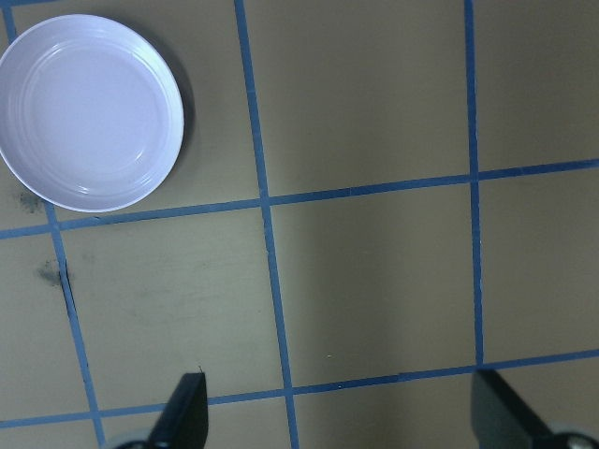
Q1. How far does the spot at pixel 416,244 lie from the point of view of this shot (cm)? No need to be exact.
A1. Around 51 cm

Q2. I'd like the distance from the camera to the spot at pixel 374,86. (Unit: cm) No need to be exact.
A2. Around 47 cm

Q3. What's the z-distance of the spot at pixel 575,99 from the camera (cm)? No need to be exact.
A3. Around 48 cm

